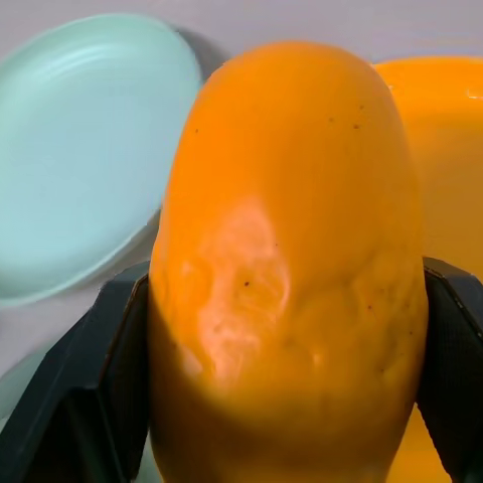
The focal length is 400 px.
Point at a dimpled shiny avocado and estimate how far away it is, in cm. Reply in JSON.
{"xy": [287, 324], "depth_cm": 6.1}
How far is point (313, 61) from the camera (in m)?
0.07
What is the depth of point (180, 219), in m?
0.07
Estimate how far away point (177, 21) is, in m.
0.27
